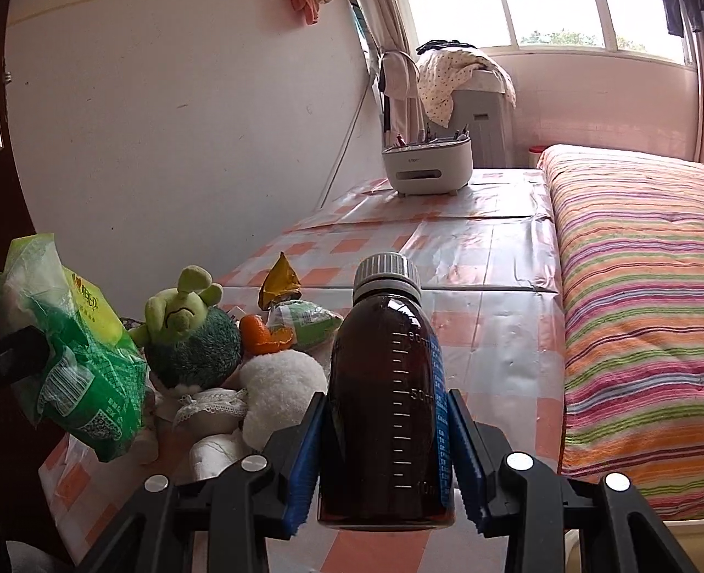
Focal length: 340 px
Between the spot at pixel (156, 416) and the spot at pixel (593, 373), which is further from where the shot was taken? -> spot at pixel (156, 416)
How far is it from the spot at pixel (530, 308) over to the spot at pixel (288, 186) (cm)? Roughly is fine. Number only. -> 91
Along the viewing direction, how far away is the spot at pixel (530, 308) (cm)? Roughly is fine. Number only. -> 32
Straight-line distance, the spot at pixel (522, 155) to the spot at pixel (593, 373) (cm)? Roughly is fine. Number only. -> 243
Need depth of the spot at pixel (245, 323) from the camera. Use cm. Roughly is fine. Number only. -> 31
